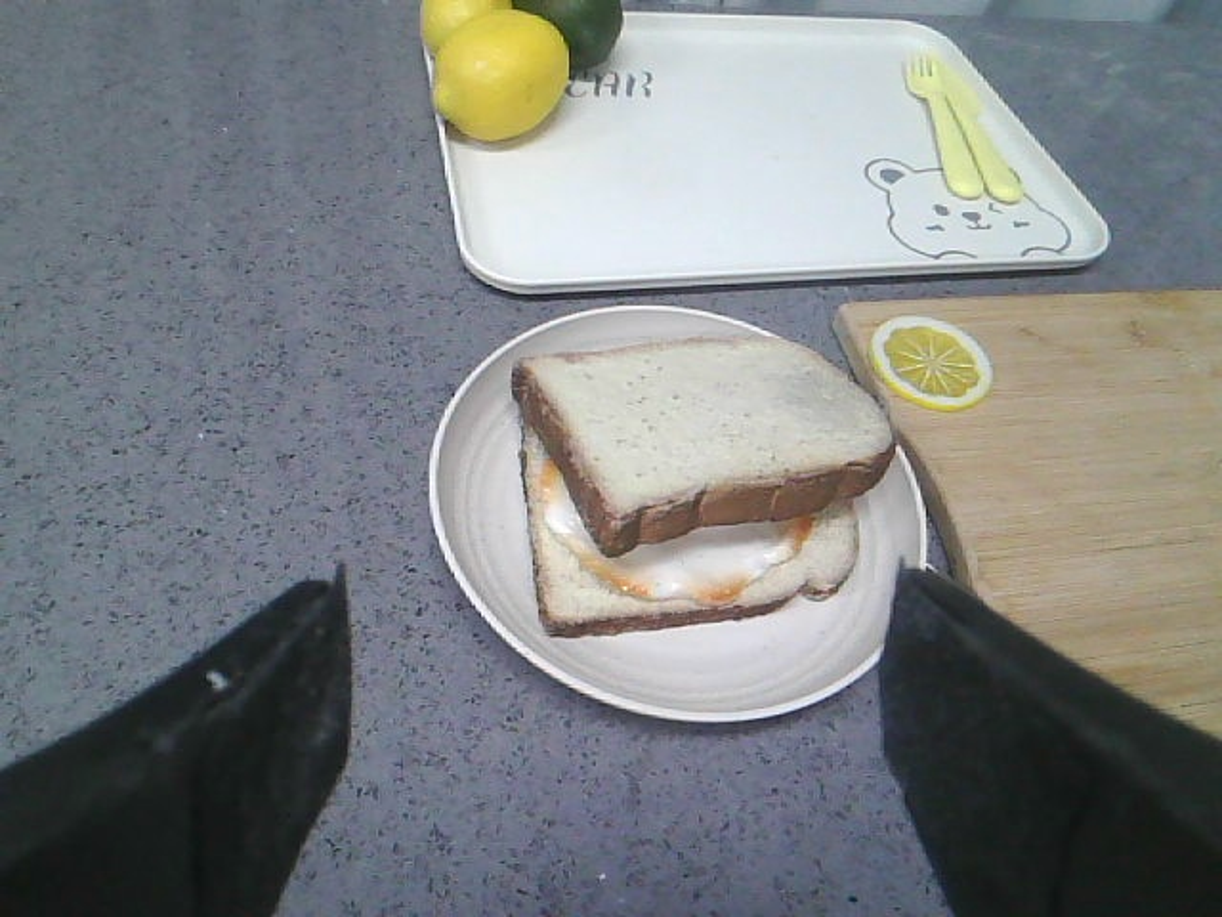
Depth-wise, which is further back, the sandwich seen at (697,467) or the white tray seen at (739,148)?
The white tray.
